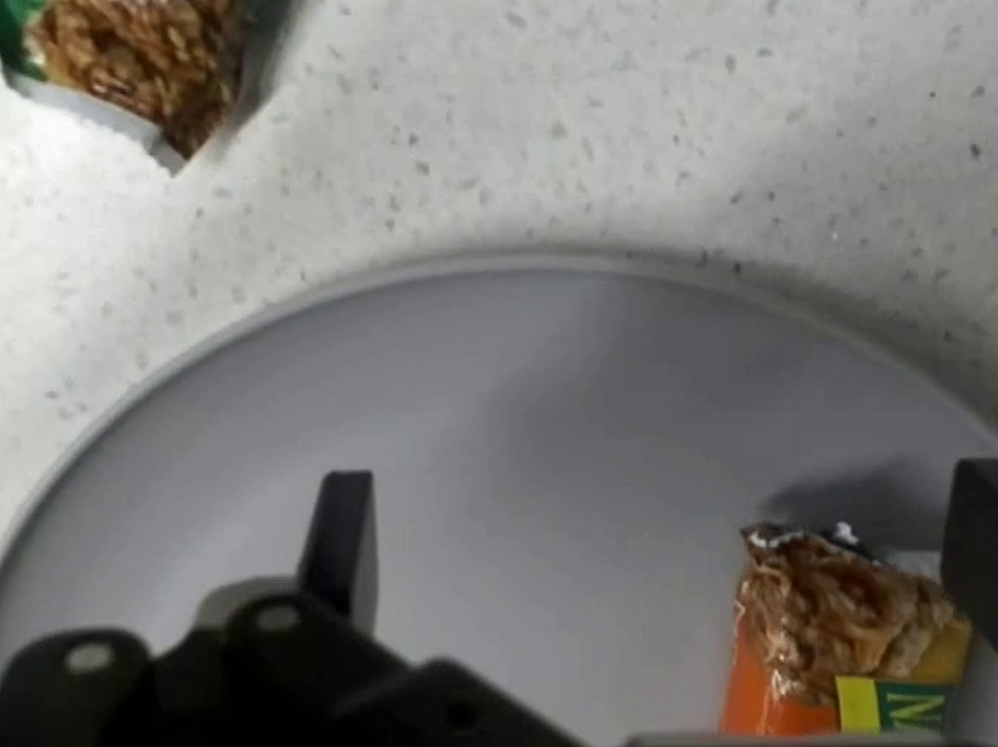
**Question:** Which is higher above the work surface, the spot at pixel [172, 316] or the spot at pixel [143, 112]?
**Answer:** the spot at pixel [143, 112]

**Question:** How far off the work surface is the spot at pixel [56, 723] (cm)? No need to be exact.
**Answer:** approximately 13 centimetres

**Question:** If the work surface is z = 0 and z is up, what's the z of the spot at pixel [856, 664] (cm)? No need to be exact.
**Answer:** approximately 3 centimetres

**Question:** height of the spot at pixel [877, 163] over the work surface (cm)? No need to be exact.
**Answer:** approximately 0 centimetres

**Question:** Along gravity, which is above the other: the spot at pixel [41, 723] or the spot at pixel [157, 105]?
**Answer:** the spot at pixel [41, 723]

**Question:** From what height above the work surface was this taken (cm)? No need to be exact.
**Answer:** approximately 21 centimetres

